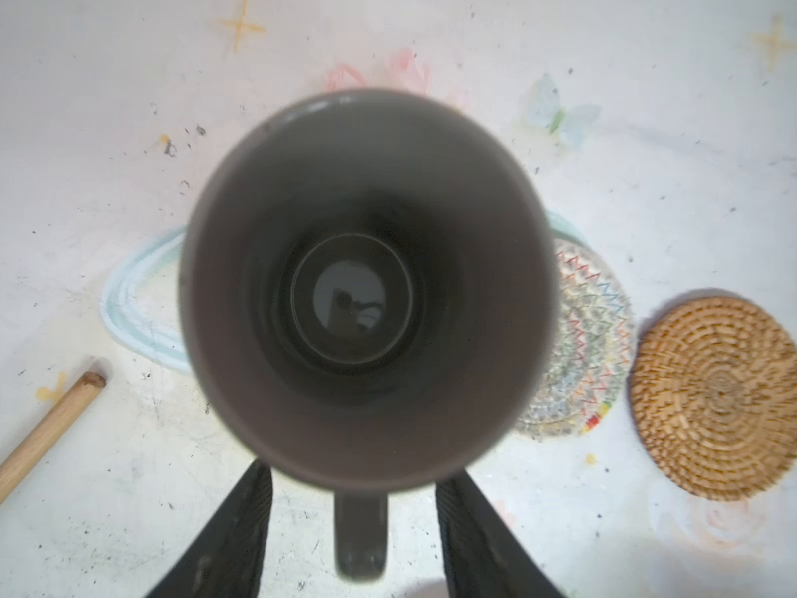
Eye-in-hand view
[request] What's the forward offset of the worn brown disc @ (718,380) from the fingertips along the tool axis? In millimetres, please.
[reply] 86 millimetres
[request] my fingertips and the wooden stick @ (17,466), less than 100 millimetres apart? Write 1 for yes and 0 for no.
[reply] 0
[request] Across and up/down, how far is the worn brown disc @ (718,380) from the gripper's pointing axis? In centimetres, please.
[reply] Right by 21.1 centimetres and down by 4.4 centimetres
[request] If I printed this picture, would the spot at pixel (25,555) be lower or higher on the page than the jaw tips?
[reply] Lower
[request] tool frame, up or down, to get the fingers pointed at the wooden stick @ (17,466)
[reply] Down
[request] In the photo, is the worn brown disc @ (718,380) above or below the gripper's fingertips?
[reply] Above
